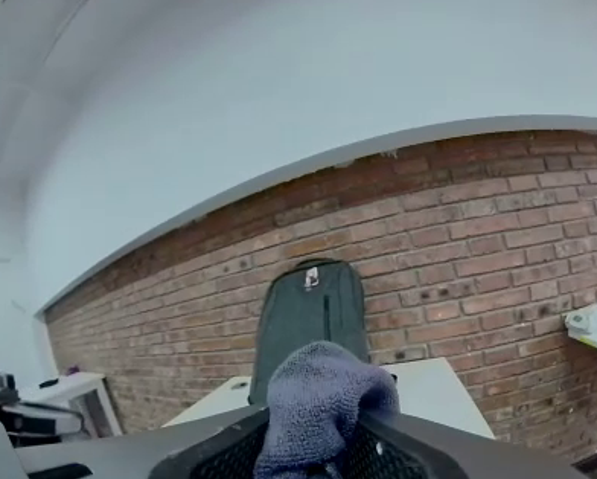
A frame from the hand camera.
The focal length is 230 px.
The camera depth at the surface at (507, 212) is 56.8 centimetres.
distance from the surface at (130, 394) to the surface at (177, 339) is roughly 72.5 centimetres
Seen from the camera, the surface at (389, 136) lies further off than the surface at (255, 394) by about 13.1 centimetres.
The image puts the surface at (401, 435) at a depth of 5.3 centimetres.
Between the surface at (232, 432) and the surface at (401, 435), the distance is 6.0 centimetres.
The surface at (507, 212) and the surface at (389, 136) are 43.2 centimetres apart.
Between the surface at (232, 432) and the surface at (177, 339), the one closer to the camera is the surface at (232, 432).
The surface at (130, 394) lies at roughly 107.7 centimetres from the camera.
